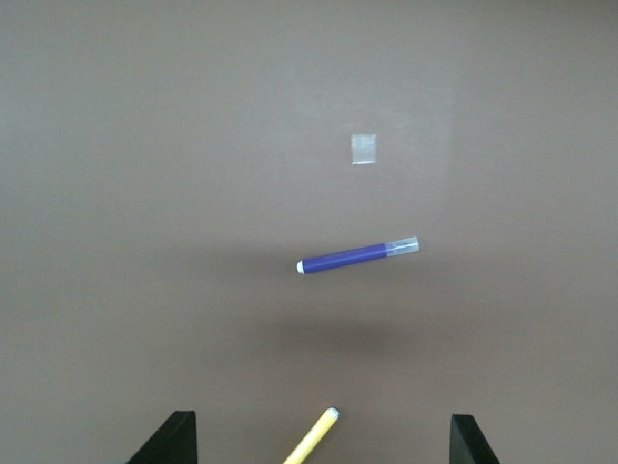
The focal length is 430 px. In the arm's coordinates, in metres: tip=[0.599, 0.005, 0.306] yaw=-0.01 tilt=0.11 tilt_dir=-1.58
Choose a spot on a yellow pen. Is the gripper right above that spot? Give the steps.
Yellow pen: pixel (330, 416)
Going straight down, the gripper lands at: (342, 261)
Error right in the image ≈ -0.018 m
Error up in the image ≈ -0.179 m
Image right, in the arm's axes = (cos(yaw), sin(yaw)) = (cos(-0.01), sin(-0.01)) = (1.000, -0.010)
Image up, in the arm's axes = (-sin(yaw), cos(yaw)) = (0.010, 1.000)
Move = error right × image right + error up × image up = -0.018 × (1.000, -0.010) + (-0.179) × (0.010, 1.000) = (-0.020, -0.179) m
Target = tip + move = (0.599, 0.005) + (-0.020, -0.179) = (0.579, -0.174) m
Distance to move = √((-0.020)² + (-0.179)²) = 0.180 m
Lined up (within 0.02 m)? 0.180 ≥ 0.02, so no
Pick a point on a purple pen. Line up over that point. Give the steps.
Purple pen: pixel (382, 250)
Going straight down, the gripper lands at: (342, 261)
Error right in the image ≈ 0.044 m
Error up in the image ≈ 0.011 m
Image right, in the arm's axes = (cos(yaw), sin(yaw)) = (cos(-0.01), sin(-0.01)) = (1.000, -0.010)
Image up, in the arm's axes = (-sin(yaw), cos(yaw)) = (0.010, 1.000)
Move = error right × image right + error up × image up = 0.044 × (1.000, -0.010) + 0.011 × (0.010, 1.000) = (0.044, 0.011) m
Target = tip + move = (0.599, 0.005) + (0.044, 0.011) = (0.643, 0.016) m
Distance to move = √(0.044² + 0.011²) = 0.045 m
Already lined up (within 0.02 m)? 0.045 ≥ 0.02, so no
